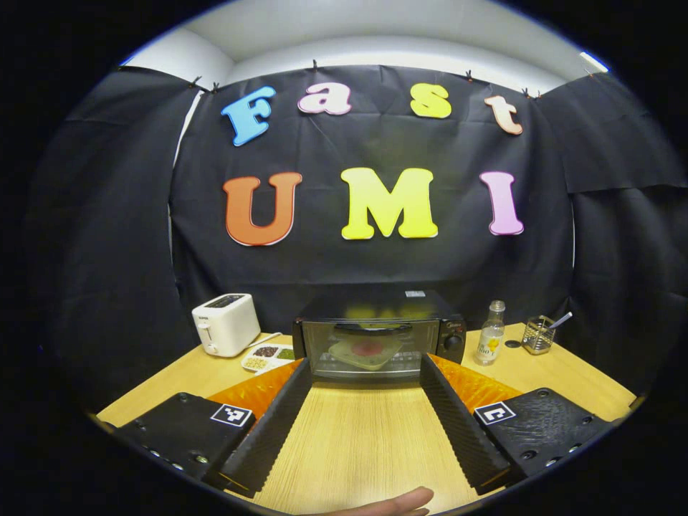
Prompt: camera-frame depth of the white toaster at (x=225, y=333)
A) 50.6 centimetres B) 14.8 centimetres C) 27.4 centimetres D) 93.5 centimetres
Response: A

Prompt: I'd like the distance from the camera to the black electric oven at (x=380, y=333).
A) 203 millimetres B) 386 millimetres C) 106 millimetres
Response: B

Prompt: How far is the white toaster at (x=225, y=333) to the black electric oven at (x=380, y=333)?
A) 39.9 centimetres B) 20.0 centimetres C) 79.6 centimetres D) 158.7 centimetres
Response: A

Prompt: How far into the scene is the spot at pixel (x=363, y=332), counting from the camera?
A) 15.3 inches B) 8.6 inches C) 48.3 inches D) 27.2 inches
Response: A

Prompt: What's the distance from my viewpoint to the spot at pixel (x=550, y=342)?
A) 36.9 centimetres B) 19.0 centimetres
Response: A

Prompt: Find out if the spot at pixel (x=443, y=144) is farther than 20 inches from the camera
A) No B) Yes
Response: B

